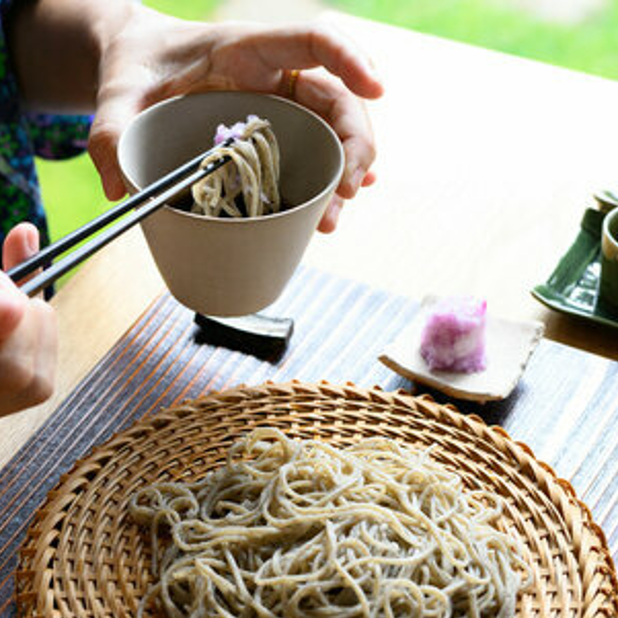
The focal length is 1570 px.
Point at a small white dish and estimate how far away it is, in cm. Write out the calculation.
Location: (469, 384)
Edges: (380, 360), (530, 356)
Size in pixels = √((530 - 380)² + (360 - 356)²) = 150 px
Actual size ≈ 6.9 cm
Distance from the camera = focal length · actual size / size in pixels = 1570 · 6.9 / 150 = 72.2 cm
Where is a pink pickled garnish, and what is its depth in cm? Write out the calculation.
Location: (456, 335)
Edges: (446, 370), (465, 298)
Size in pixels = √((465 - 446)² + (370 - 298)²) = 74 px
Actual size ≈ 3.4 cm
Distance from the camera = focal length · actual size / size in pixels = 1570 · 3.4 / 74 = 72.1 cm
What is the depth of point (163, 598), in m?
0.623
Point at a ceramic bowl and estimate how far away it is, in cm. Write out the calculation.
Location: (230, 241)
Edges: (228, 93), (233, 315)
Size in pixels = √((233 - 228)² + (315 - 93)²) = 222 px
Actual size ≈ 9.2 cm
Distance from the camera = focal length · actual size / size in pixels = 1570 · 9.2 / 222 = 65.1 cm
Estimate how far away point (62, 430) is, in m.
0.708
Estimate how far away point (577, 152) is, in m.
0.871
